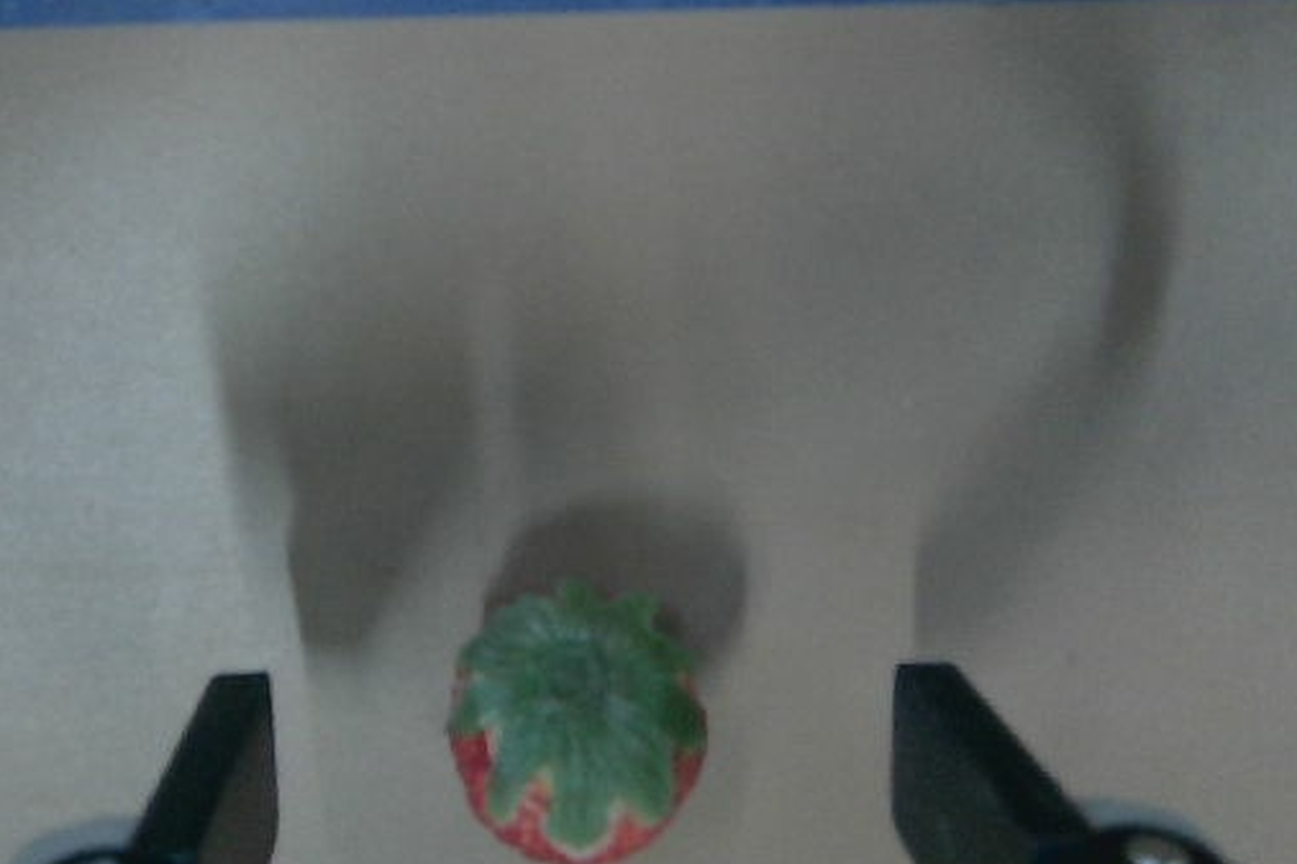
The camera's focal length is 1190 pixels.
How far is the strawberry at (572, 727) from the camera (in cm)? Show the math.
Actual size ≈ 3.0 cm
Edge pixels: (457, 766), (693, 688)
Size in pixels = √((693 − 457)² + (766 − 688)²) = 249 px
Distance = focal length × actual size ÷ size in pixels = 1190 × 3.0 ÷ 249 = 14.3 cm
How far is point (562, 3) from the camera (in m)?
0.133
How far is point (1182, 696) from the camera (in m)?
0.166
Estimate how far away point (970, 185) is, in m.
0.141
